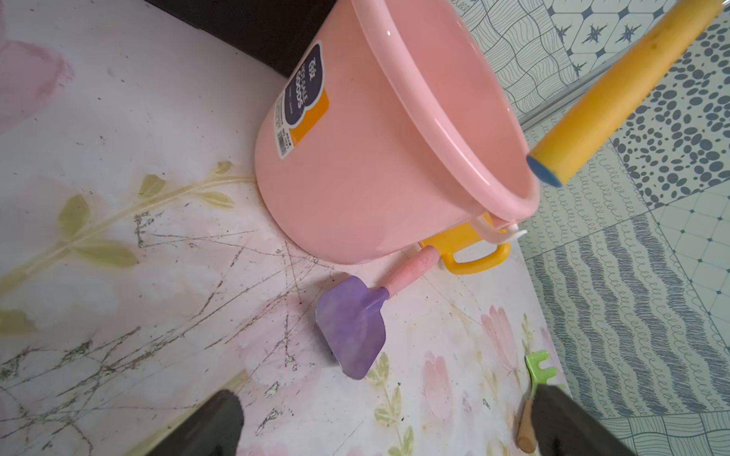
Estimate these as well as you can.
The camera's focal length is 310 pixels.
Estimate how far from the lens the spot at pixel (x=523, y=52) is.
669 mm
Give me the depth of the spot at pixel (x=243, y=378).
219 mm
Depth estimate for the spot at pixel (x=391, y=134), please.
170 mm
From where this photo was taken, how far away is the spot at pixel (x=321, y=213)?
235 mm
